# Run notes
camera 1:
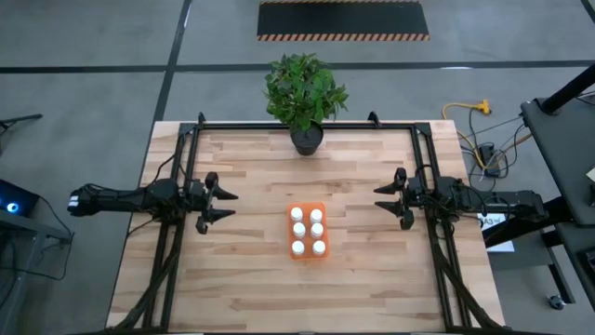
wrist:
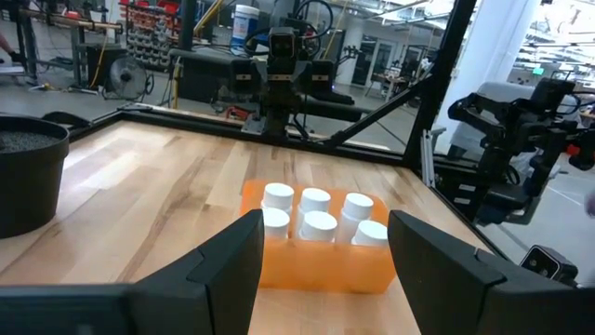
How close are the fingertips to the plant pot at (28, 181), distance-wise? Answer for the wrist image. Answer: 34.2 cm
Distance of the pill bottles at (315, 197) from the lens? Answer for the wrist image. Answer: 38.0 cm
